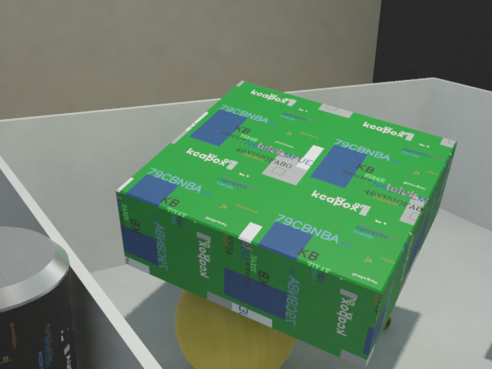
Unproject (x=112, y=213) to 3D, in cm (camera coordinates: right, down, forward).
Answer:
(-9.4, 2.0, 44.5)

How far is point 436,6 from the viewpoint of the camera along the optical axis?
3.725 metres

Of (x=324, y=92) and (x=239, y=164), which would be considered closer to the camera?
(x=239, y=164)

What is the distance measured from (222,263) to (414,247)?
95 millimetres

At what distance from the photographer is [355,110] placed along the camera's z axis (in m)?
0.536

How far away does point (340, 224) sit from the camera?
0.278 m

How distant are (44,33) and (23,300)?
284.7 cm

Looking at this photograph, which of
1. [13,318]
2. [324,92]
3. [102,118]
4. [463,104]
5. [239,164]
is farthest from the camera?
[463,104]

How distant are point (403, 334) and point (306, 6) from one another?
3482 mm

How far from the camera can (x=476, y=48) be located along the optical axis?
3.566 meters

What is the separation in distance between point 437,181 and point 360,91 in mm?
239

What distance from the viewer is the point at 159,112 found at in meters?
0.439

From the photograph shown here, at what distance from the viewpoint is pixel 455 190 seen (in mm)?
573

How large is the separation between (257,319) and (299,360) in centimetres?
8.2

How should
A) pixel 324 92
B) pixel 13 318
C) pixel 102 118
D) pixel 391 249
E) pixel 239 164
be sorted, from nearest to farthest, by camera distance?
1. pixel 13 318
2. pixel 391 249
3. pixel 239 164
4. pixel 102 118
5. pixel 324 92

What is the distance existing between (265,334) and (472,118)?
32.7 cm

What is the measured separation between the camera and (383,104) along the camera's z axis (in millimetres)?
551

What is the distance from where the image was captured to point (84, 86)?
299.8 centimetres

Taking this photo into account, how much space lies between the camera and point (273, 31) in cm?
358.6

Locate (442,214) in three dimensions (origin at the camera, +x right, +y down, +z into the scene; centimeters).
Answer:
(18.1, 2.7, 57.9)

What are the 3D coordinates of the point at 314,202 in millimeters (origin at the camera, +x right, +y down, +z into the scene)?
(31, 8, 290)

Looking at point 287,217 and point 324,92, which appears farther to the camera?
point 324,92

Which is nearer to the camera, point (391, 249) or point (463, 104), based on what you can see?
point (391, 249)
